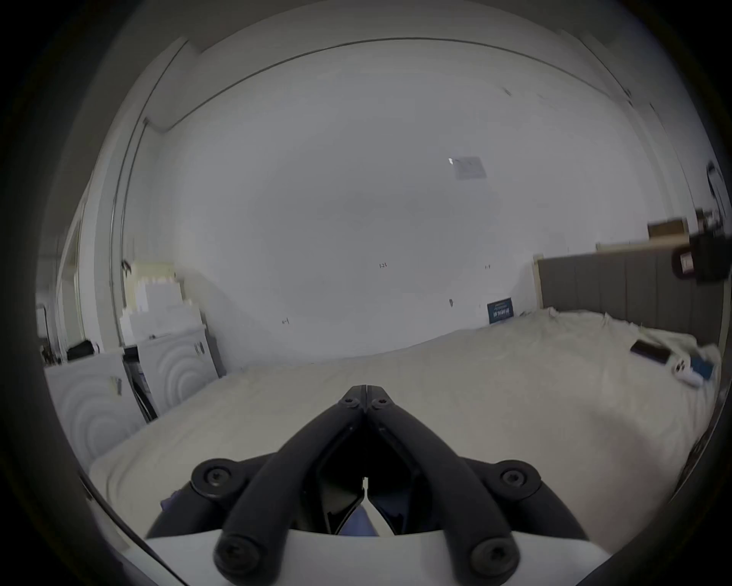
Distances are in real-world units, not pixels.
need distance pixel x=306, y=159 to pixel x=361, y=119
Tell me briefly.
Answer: Roughly 472 mm in a straight line.
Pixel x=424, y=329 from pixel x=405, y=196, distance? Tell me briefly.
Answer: Close to 773 mm.
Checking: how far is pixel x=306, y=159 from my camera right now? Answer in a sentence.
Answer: Pixel x=306, y=159 sits about 1187 mm away.
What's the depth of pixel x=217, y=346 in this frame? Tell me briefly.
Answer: Depth: 1313 mm.
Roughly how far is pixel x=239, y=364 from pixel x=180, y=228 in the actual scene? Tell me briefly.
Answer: Around 1221 mm, point to point.
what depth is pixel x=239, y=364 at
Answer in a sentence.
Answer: That's 1301 mm.
